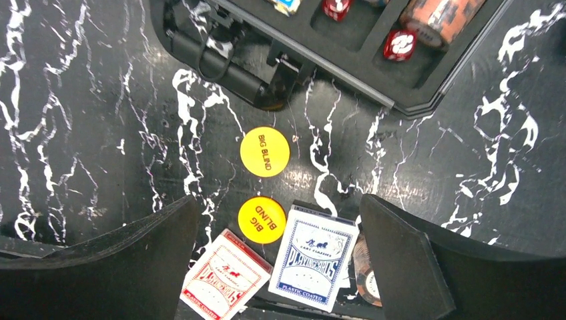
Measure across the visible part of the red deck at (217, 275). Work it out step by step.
Actual size ≈ 6.5 cm
Opposite edges: (198, 259), (247, 300)
Size in the image = √((247 - 198)² + (300 - 259)²) = 64 px
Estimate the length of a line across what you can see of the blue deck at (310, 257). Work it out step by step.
Actual size ≈ 6.6 cm
Opposite edges: (279, 248), (347, 268)
Size in the image = √((347 - 279)² + (268 - 248)²) = 71 px
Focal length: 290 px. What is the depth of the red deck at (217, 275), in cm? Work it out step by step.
Distance = focal length × actual size / size in the image = 290 × 6.5 / 64 = 29.5 cm
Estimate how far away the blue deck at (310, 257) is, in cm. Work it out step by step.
Distance = focal length × actual size / size in the image = 290 × 6.6 / 71 = 27.0 cm
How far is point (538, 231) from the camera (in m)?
0.257
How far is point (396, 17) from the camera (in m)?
0.194
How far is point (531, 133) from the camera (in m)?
0.243
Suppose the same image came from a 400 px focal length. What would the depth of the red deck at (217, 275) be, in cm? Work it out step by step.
Distance = focal length × actual size / size in the image = 400 × 6.5 / 64 = 40.6 cm
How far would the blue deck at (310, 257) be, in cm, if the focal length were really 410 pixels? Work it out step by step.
Distance = focal length × actual size / size in the image = 410 × 6.6 / 71 = 38.1 cm
